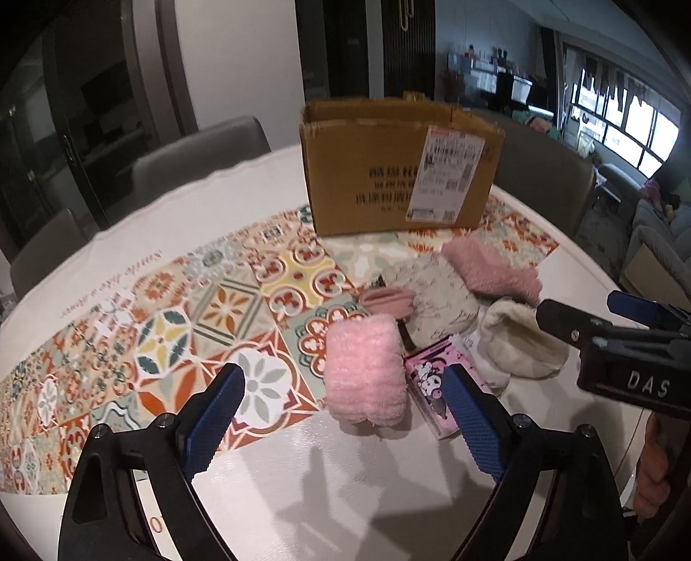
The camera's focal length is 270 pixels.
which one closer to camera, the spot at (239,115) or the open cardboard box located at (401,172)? open cardboard box located at (401,172)
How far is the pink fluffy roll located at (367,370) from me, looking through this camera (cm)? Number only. 16.0
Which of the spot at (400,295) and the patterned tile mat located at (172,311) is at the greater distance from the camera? patterned tile mat located at (172,311)
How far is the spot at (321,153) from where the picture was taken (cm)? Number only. 24.0
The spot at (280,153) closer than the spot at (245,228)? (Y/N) N.
